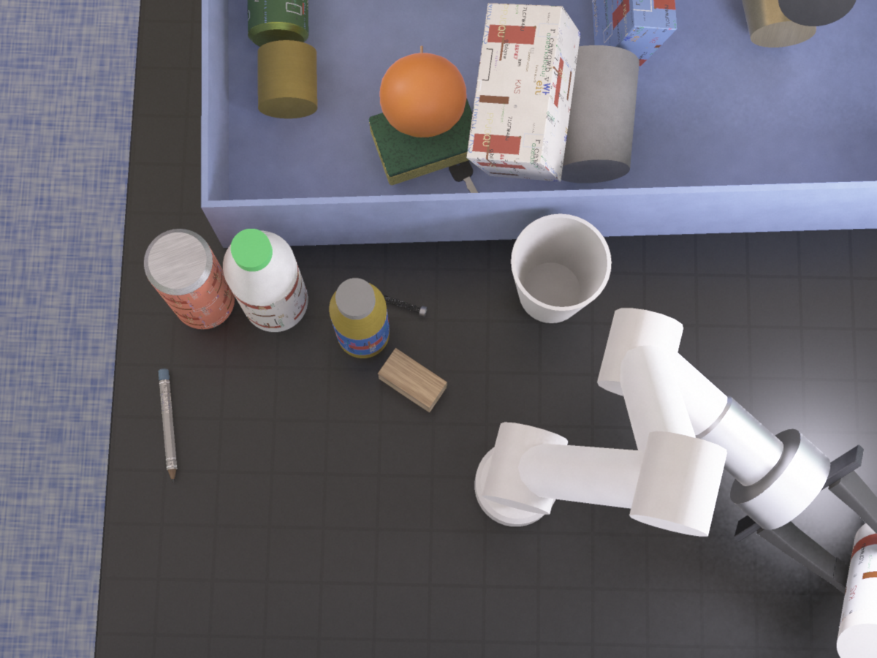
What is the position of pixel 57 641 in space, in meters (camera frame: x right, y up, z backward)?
(-0.529, -0.434, -1.970)

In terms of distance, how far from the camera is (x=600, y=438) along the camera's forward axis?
120.0 centimetres

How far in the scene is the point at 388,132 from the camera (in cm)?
121.7

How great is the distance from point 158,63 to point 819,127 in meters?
0.591

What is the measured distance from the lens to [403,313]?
1222 mm

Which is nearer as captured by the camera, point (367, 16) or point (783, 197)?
point (783, 197)

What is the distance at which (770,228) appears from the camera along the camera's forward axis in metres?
1.229

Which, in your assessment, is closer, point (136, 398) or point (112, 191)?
point (136, 398)

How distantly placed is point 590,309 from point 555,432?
111 mm

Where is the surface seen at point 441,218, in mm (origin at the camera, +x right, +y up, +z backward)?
(2, 91, -1168)

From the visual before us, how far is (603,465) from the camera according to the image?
0.966 meters

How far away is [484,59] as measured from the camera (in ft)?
3.683

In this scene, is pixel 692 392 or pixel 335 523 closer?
pixel 692 392

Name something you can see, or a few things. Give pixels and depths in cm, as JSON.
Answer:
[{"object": "cylinder", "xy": [287, 79], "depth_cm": 120.8}, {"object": "box", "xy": [524, 91], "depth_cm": 111.0}]

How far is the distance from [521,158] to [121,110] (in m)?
1.178

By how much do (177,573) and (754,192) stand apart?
563mm

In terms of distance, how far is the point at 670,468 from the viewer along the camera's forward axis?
909 mm

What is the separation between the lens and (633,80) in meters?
1.195
